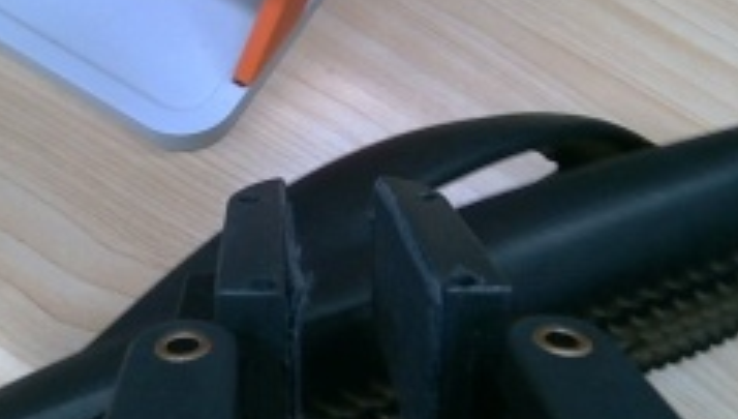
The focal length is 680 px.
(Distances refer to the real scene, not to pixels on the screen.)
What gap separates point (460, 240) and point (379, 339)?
0.02 metres

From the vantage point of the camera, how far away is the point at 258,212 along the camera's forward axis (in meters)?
0.10

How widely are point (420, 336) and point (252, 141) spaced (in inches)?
6.56

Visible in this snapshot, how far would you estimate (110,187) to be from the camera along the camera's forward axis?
8.56 inches

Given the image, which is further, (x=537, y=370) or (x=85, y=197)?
(x=85, y=197)

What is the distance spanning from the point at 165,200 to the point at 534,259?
0.14 m

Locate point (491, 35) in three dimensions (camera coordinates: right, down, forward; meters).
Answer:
(0.048, -0.069, 0.275)

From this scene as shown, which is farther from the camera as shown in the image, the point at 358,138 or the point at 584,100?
the point at 584,100

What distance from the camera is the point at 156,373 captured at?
0.07 m

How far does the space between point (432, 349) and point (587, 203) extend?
0.174 ft

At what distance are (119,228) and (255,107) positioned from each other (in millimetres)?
65

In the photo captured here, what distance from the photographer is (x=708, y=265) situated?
13.5 cm

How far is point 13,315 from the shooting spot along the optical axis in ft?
0.64

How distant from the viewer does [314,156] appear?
239mm

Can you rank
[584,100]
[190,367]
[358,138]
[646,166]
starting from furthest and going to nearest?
[584,100]
[358,138]
[646,166]
[190,367]

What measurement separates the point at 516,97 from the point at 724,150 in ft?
0.46

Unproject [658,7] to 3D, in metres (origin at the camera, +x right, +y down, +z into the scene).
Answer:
(0.120, -0.085, 0.299)

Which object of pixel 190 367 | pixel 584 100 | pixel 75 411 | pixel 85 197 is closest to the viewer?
pixel 190 367

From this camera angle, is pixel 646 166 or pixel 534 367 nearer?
pixel 534 367

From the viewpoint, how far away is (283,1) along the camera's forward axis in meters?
0.21

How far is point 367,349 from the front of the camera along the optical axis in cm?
10.4

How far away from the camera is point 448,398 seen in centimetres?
7.9

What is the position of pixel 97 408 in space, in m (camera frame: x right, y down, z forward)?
(-0.039, 0.029, 0.093)
